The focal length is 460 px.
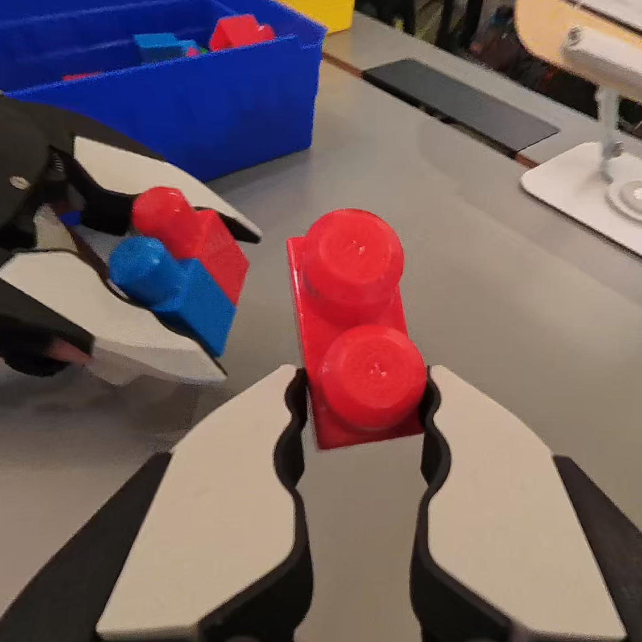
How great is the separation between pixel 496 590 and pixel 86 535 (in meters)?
0.066

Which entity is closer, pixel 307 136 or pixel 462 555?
pixel 462 555

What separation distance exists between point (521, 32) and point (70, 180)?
0.378 m

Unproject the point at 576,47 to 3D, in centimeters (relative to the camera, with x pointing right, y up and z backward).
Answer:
(19.5, 20.0, -37.0)

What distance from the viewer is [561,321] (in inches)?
13.77

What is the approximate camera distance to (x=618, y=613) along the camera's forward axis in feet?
0.175

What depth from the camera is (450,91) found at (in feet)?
2.125

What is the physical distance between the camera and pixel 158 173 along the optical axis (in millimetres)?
254

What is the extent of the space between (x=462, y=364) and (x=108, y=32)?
1.625 ft

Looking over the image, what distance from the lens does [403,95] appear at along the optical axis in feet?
2.112

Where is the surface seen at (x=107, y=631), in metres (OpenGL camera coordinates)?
(-0.029, -0.042, -0.058)

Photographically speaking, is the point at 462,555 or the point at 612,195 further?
the point at 612,195

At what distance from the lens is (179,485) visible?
84 mm

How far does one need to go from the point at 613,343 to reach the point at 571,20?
0.257 metres

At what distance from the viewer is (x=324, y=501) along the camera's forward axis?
0.244m

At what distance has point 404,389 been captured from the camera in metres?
0.109
